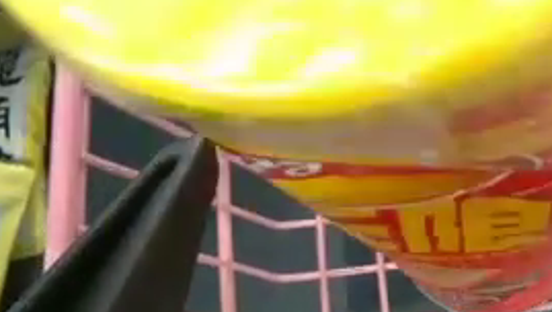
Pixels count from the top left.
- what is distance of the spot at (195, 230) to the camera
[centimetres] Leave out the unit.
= 11.4
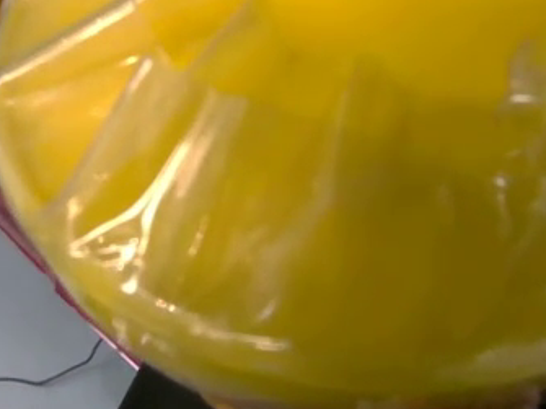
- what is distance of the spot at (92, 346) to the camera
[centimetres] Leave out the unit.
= 124.6
